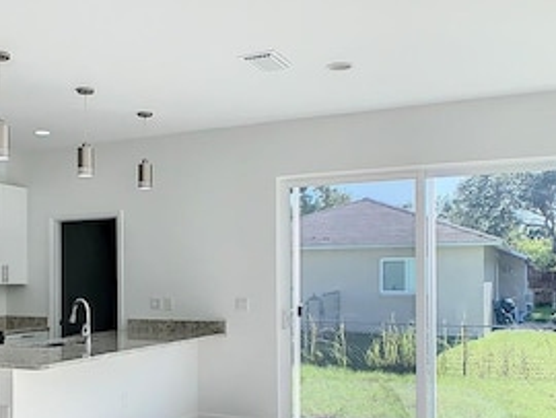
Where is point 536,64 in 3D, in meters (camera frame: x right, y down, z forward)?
(1.56, -0.86, 4.60)

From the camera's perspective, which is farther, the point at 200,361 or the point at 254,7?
the point at 200,361

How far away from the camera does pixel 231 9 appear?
3479mm

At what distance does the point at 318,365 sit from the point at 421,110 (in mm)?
2223

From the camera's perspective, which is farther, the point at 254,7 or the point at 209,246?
the point at 209,246

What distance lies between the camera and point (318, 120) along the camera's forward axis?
583 centimetres

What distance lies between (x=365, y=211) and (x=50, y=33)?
299 centimetres

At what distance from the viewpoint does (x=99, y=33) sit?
369 cm

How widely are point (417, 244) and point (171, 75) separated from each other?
2.36 m

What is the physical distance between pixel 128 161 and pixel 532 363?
386 cm

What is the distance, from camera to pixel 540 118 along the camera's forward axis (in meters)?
5.27

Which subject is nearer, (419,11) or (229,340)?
(419,11)

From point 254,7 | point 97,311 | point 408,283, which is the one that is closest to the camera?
point 254,7

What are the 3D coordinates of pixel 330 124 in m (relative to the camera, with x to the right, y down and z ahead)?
(0.40, -0.67, 5.79)

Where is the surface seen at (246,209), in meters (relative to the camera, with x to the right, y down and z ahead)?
(-0.30, 0.01, 5.96)

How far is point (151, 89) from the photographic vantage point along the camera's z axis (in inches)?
188

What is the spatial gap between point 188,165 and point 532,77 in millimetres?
2832

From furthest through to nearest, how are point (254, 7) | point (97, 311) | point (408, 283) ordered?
point (97, 311) > point (408, 283) > point (254, 7)

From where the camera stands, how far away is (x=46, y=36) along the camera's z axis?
3.67m

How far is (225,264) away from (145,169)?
1.37 meters

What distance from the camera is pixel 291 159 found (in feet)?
19.2

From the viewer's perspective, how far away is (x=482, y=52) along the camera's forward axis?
4.32 metres

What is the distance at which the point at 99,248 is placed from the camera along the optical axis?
21.7 feet
